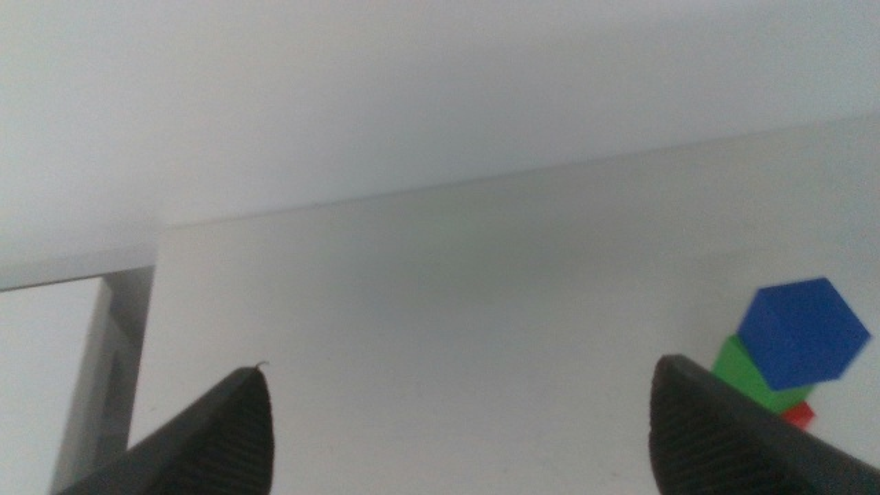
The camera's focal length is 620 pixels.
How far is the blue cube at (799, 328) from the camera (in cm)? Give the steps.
True size: about 7.0 cm
Edges: (774, 286), (830, 378)
Size in pixels = sqrt((830 - 774)^2 + (378 - 286)^2) = 108 px
Distance = focal length * true size / size in pixels = 620 * 7.0 / 108 = 40.2 cm
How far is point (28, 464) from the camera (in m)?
0.52
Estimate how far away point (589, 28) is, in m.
0.61
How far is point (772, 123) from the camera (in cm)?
76.0
